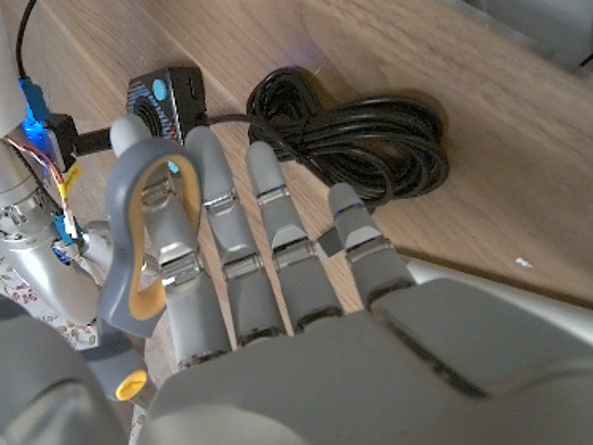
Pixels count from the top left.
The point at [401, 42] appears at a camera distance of 20.6 centimetres.
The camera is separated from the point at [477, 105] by 19.5 centimetres.
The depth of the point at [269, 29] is 25.3 centimetres.
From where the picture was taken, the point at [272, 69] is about 26.0 centimetres away.
